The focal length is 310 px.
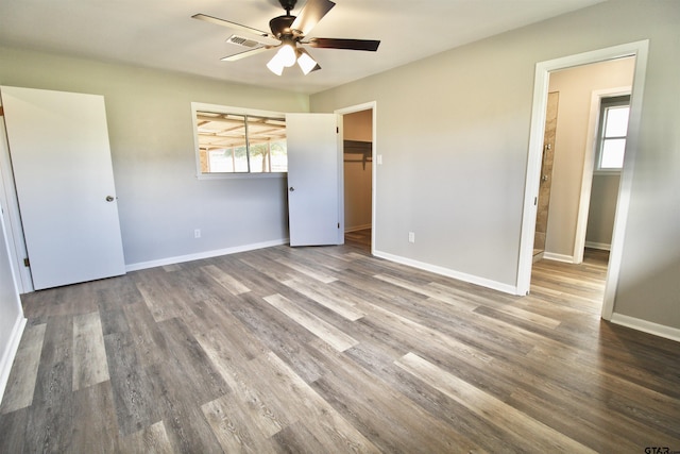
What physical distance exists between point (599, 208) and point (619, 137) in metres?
1.01

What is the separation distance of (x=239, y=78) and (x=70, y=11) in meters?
1.97

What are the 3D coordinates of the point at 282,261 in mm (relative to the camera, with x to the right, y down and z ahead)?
(-797, 468, 4215)

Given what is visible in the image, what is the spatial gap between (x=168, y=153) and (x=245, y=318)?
2.65m

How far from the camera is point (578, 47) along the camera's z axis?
242 centimetres

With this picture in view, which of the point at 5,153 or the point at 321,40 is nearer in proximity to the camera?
the point at 321,40

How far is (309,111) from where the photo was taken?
5.30 m

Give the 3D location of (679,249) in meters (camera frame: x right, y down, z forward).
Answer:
(2.38, 0.16, 2.15)

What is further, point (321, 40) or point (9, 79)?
point (9, 79)

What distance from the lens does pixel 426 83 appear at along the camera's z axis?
3.47 meters

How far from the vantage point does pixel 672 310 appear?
2.21 metres

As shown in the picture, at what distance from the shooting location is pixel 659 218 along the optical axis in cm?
220

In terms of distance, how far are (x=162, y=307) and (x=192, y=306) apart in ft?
0.91

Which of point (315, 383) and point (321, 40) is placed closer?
point (315, 383)

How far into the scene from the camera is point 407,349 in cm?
213

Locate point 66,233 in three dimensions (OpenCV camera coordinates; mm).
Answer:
(-2948, 69, 3299)

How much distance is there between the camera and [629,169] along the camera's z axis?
2.27m

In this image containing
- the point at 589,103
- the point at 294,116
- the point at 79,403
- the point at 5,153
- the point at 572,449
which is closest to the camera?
the point at 572,449

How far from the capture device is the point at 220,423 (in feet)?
4.99

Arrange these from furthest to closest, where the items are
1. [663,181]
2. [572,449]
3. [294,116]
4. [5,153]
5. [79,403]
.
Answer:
1. [294,116]
2. [5,153]
3. [663,181]
4. [79,403]
5. [572,449]

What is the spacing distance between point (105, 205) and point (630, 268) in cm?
504

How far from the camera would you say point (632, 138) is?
2236mm

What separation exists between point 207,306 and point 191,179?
2.12 meters
